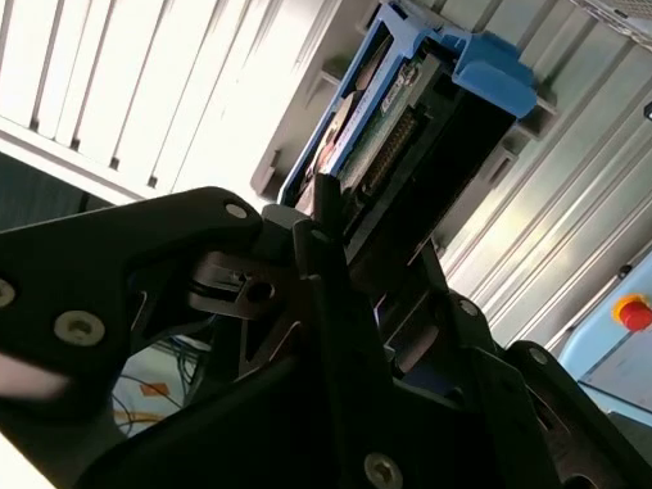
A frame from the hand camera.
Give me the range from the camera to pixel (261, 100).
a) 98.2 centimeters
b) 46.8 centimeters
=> b
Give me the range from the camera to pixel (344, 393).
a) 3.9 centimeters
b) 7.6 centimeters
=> b
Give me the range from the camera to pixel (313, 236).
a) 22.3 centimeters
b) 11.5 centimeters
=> b
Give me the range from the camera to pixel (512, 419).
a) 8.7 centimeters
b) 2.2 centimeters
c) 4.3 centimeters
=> a
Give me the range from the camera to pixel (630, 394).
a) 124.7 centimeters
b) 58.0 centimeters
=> b
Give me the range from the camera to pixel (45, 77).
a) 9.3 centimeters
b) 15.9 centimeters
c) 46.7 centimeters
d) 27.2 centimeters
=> c
